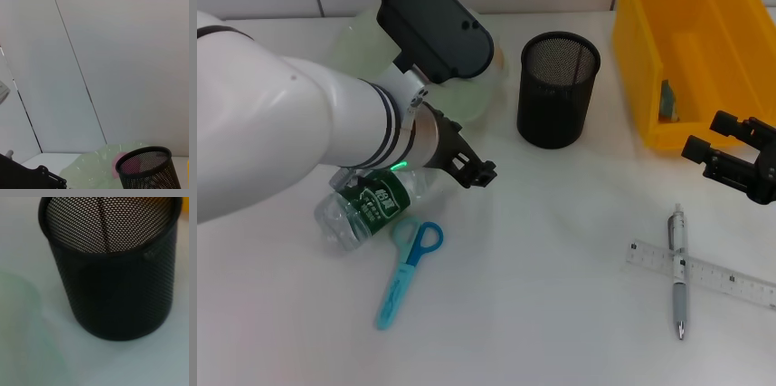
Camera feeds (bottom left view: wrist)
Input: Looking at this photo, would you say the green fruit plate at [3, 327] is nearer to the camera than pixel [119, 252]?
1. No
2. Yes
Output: 1
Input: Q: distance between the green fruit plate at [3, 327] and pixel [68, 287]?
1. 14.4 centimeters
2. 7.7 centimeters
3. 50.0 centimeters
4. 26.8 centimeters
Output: 2
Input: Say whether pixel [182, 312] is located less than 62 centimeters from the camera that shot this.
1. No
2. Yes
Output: 2
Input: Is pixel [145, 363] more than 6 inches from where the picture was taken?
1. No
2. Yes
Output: 2
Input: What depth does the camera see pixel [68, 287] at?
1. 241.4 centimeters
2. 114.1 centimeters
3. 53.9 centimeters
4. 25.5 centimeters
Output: 4
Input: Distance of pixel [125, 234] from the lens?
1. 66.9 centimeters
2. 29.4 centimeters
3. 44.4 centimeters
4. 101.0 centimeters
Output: 2
